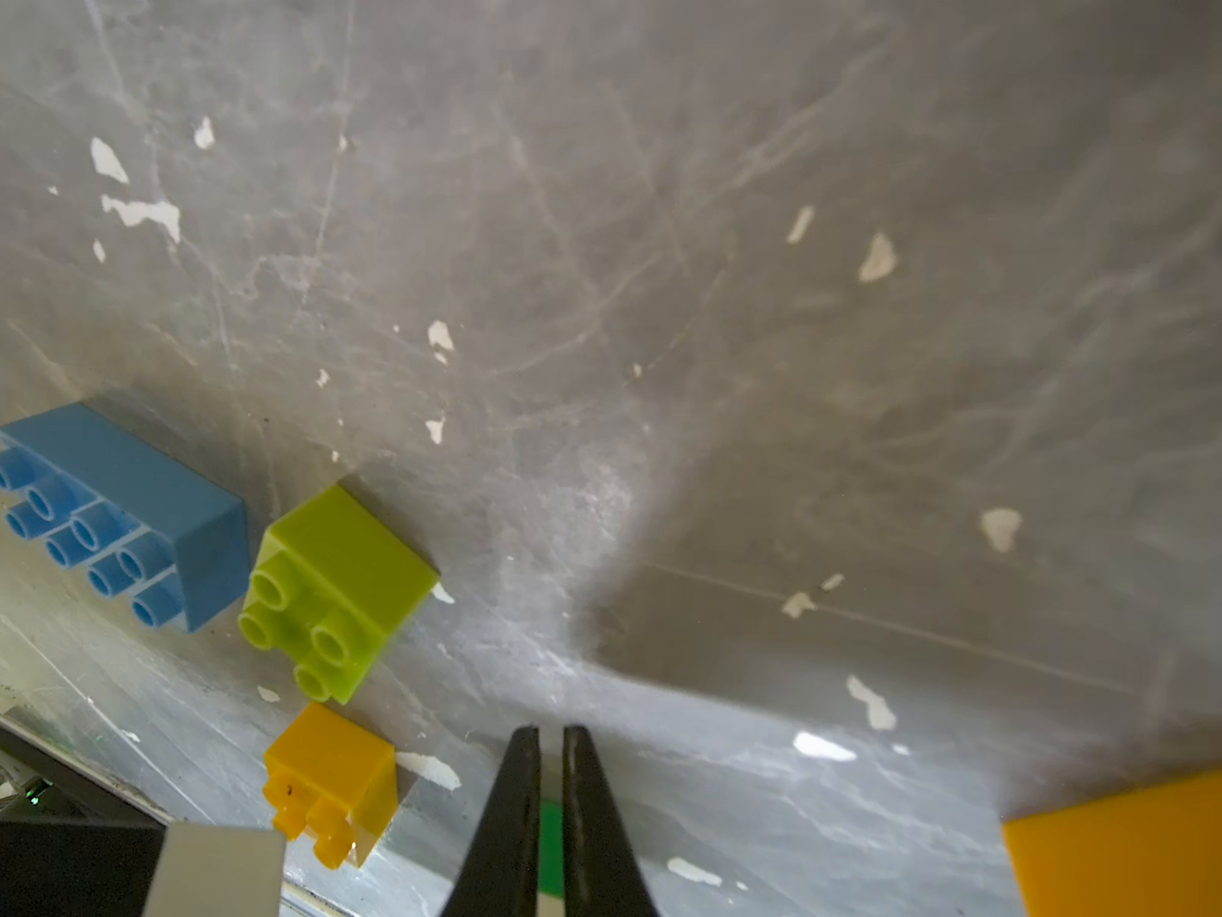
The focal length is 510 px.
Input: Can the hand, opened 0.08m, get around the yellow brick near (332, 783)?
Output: yes
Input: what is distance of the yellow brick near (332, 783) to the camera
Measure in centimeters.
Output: about 14.6cm
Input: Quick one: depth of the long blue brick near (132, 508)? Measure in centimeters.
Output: about 12.6cm
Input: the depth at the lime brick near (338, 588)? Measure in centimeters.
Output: about 10.4cm
